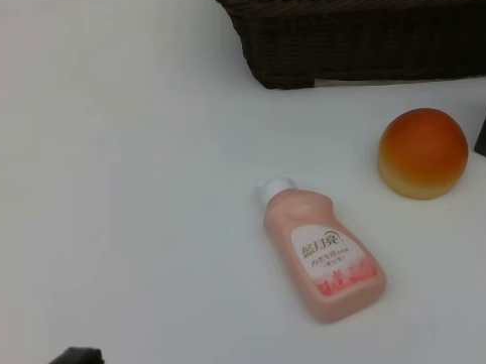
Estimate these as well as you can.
I'd like to know the width of the fruit near column 422, row 152. Answer in cm. -> ~6.6 centimeters
How far is the pink bottle near column 323, row 261 located from the dark basket near column 383, row 39, in cm? -> ~21.0 centimeters
Which object, the pink bottle near column 323, row 261 or the dark basket near column 383, row 39, has more distance to the camera? -> the dark basket
